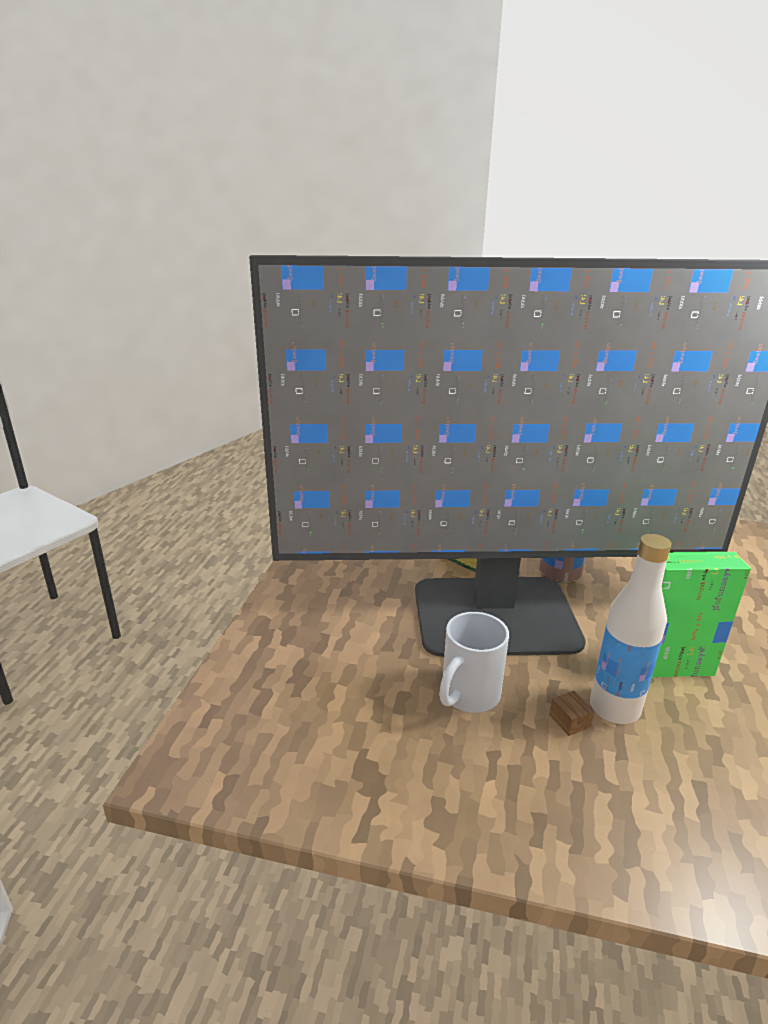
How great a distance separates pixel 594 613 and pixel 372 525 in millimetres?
356

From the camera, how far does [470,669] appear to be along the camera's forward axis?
0.761 m

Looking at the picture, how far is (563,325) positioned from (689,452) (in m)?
0.240

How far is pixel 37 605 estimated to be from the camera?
2.451m

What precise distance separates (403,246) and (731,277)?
4.188m

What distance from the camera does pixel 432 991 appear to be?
1355 millimetres

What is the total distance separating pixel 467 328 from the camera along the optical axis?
29.48 inches

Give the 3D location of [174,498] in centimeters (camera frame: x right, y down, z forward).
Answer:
(-100.1, -6.4, 319.6)

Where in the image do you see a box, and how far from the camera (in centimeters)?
[699,611], 80.0 centimeters

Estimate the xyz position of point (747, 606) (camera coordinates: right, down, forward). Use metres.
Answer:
(0.534, 0.139, 0.983)

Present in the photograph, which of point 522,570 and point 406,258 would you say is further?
point 522,570

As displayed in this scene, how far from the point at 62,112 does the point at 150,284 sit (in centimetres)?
73.0

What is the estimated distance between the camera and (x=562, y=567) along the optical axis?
1013 mm

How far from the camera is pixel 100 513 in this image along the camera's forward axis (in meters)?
3.058

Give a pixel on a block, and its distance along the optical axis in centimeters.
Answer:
(571, 713), 75.7 centimeters

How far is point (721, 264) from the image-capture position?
28.65 inches

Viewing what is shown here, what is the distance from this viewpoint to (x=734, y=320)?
2.486 feet

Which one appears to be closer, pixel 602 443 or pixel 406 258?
pixel 406 258

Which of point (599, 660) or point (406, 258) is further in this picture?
point (599, 660)
